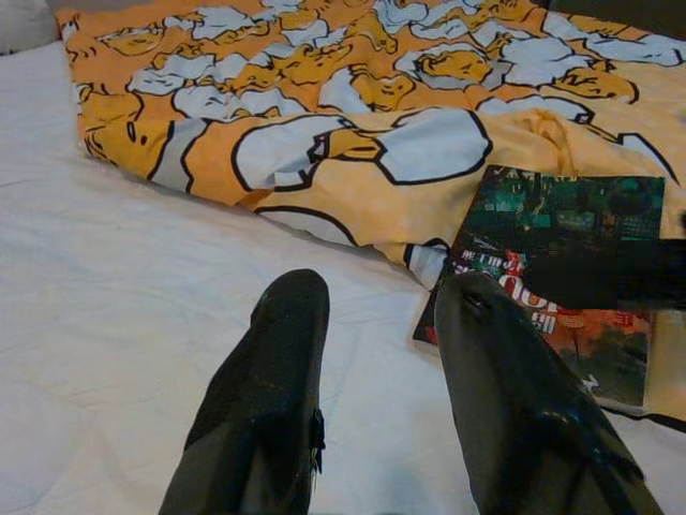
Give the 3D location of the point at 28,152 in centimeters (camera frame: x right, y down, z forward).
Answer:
(-41.1, -13.8, 56.3)

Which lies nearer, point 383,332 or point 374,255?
point 383,332

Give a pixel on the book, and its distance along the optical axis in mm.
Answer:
(568,209), 358 mm

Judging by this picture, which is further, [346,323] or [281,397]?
[346,323]

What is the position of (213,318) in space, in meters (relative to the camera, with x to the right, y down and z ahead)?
(-0.105, 0.047, 0.349)

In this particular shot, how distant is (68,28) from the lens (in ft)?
2.93

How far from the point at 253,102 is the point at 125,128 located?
19.5 cm

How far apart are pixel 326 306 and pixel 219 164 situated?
0.37 meters

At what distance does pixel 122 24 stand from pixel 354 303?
2.986 feet

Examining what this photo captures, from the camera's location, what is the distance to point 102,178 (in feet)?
1.66

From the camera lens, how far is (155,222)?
0.44 m

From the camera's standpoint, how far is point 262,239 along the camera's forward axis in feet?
1.36

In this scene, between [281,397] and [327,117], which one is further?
[327,117]

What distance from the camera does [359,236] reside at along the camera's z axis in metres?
0.36

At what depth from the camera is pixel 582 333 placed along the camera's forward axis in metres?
0.29

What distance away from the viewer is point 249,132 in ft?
1.45

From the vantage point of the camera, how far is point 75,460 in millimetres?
273

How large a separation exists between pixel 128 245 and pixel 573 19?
0.85 m
